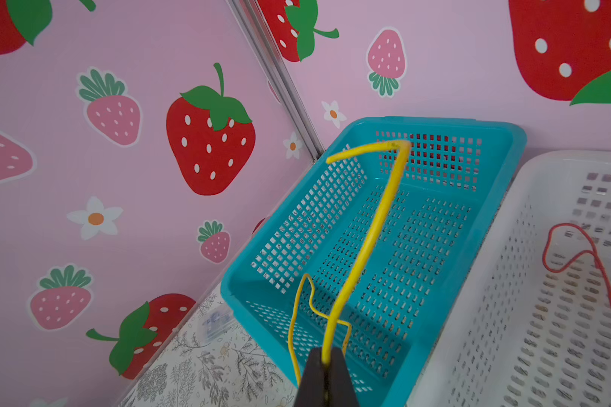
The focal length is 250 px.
> To push the white basket at (532, 376) off the farther of the photo's left and right edges, which side of it do I poke, left or right?
right
> Suppose the picture is shown in a mirror. Does the white basket at (532, 376) then appear on the right?
no
